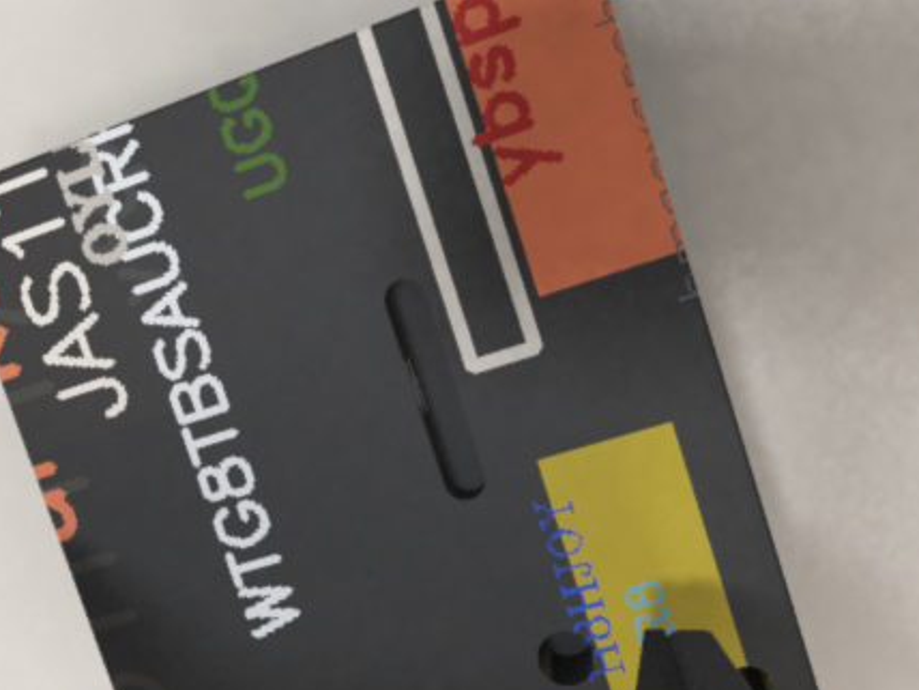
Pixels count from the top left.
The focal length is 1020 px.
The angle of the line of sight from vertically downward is 8°.
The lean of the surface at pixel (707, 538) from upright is 90°.
